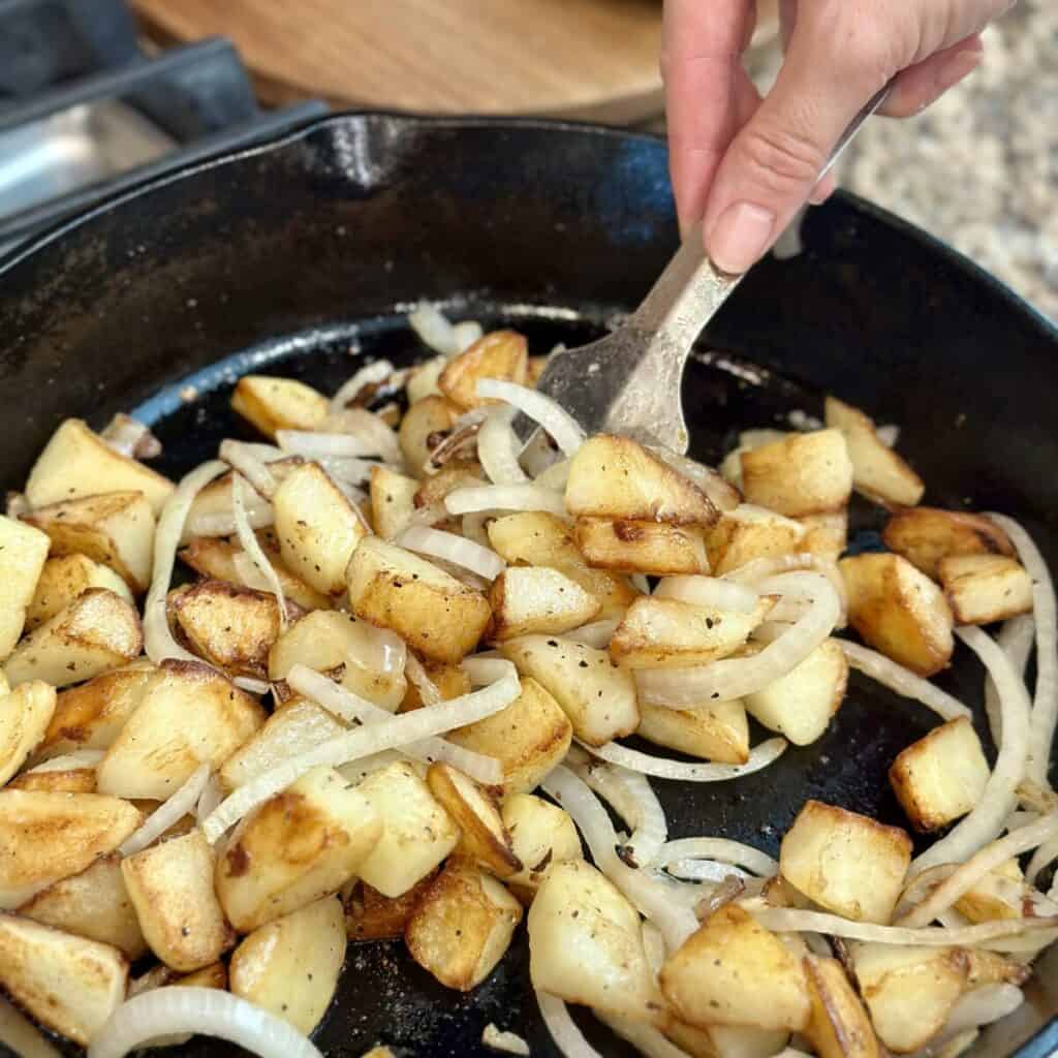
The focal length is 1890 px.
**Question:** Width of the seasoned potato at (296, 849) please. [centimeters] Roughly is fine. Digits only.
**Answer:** 2

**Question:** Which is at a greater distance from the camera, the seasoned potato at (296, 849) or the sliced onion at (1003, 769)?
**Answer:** sliced onion

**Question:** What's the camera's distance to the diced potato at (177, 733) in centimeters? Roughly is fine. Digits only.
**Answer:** 42

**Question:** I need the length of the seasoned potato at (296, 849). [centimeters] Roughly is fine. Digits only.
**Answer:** 4

